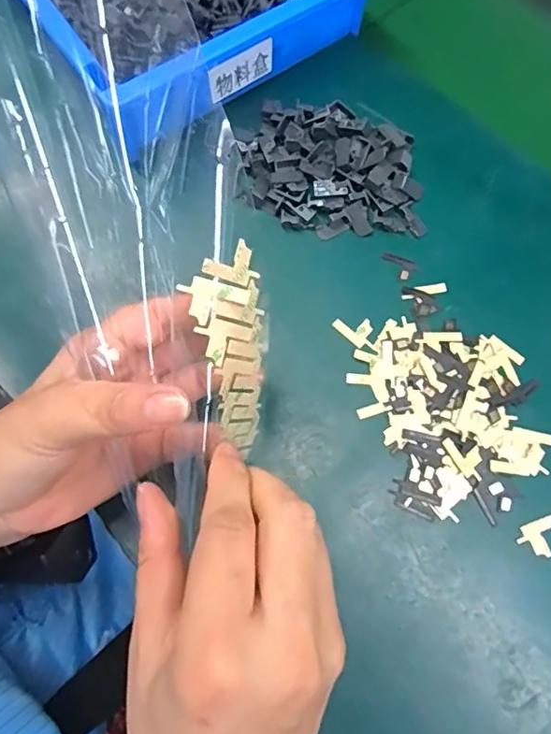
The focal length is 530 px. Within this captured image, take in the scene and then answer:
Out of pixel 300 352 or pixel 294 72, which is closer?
pixel 300 352

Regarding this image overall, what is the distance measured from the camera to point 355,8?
0.342 meters

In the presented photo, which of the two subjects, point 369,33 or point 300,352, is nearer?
point 300,352

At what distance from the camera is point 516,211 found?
12.83 inches

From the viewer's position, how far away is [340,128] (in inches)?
12.93

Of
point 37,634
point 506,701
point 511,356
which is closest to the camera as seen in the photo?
point 506,701

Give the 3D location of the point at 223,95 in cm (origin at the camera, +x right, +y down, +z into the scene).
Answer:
(-3.5, -18.6, 33.5)

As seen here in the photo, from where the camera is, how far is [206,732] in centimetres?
16.7

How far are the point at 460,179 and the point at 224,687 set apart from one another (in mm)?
307

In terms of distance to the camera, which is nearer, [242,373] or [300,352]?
[242,373]

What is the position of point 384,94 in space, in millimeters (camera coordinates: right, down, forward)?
(80, -197, 352)

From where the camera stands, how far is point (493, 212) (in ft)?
1.074

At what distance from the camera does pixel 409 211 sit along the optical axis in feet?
1.056

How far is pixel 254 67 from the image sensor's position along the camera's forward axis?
1.082ft

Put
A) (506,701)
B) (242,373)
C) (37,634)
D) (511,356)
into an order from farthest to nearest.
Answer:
1. (37,634)
2. (511,356)
3. (506,701)
4. (242,373)

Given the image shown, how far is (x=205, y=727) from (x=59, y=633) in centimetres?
21.7

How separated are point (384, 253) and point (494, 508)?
15.6 centimetres

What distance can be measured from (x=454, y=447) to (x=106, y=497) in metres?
0.178

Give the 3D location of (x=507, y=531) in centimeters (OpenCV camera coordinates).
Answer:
(12.2, 8.2, 28.8)

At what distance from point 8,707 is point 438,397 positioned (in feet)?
0.786

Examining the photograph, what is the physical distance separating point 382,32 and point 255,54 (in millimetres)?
119

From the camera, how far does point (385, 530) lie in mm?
290

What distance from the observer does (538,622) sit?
0.915ft
